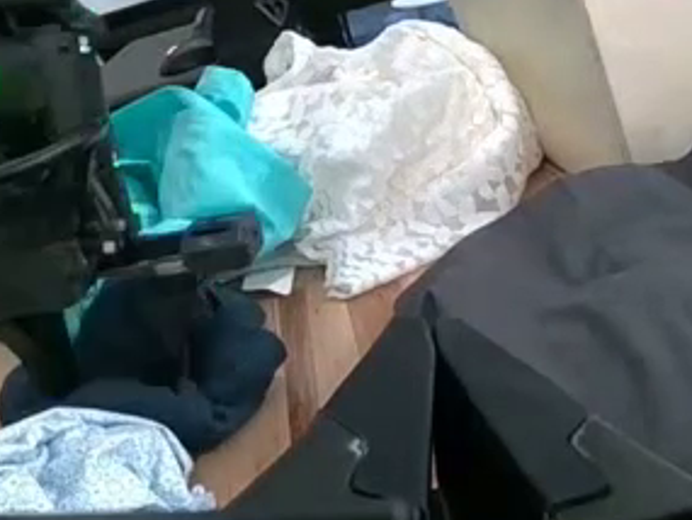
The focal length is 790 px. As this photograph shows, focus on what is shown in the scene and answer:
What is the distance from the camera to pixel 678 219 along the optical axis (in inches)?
14.73

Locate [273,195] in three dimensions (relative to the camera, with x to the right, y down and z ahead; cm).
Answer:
(-5.0, -4.5, 54.4)

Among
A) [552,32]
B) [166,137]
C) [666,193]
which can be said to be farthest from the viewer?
[166,137]

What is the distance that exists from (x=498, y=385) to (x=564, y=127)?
479mm

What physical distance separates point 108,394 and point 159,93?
10.25 inches

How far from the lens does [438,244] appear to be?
533 millimetres

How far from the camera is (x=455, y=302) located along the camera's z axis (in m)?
0.375

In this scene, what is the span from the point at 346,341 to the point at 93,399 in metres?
0.147

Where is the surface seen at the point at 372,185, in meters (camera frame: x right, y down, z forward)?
(0.019, -0.052, 0.552)

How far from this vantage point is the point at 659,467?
0.218ft

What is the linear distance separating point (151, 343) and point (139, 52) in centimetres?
117.0

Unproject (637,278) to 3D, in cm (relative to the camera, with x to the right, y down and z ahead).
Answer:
(12.3, 0.7, 33.1)

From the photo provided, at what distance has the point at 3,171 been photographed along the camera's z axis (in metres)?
0.324

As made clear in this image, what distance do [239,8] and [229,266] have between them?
0.343m

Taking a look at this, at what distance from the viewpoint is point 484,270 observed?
0.395 m

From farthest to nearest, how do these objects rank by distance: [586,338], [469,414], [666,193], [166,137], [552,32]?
[166,137], [552,32], [666,193], [586,338], [469,414]

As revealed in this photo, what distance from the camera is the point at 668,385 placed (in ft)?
0.919

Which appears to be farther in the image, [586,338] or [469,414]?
[586,338]

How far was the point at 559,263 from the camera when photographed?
0.381 m

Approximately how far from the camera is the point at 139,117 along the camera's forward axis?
23.27 inches

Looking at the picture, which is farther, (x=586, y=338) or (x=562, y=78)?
(x=562, y=78)

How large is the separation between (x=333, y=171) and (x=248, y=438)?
216mm

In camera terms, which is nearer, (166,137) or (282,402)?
(282,402)
